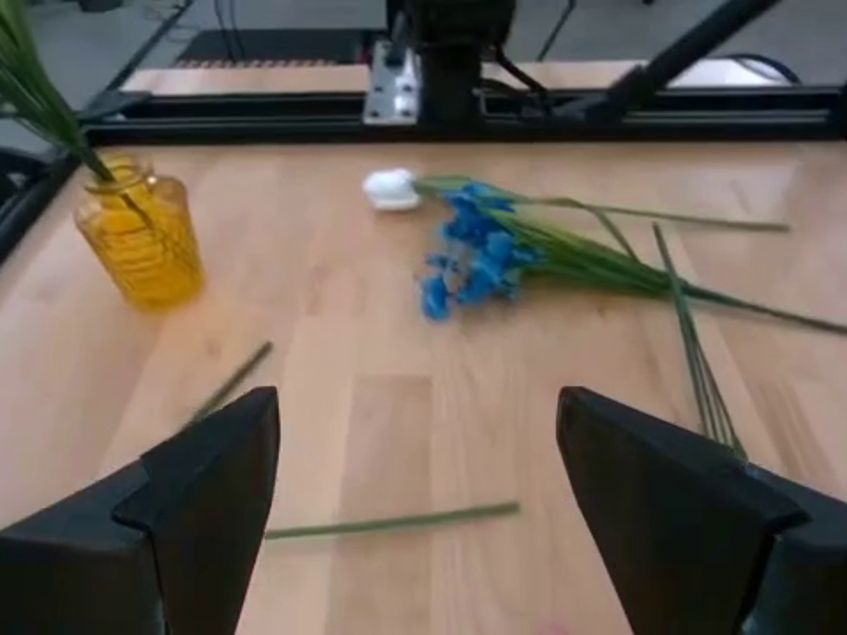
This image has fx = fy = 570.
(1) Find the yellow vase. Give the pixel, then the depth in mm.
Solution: x=138, y=231, 365 millimeters
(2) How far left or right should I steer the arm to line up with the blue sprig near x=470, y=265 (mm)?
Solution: 59 millimeters to the right
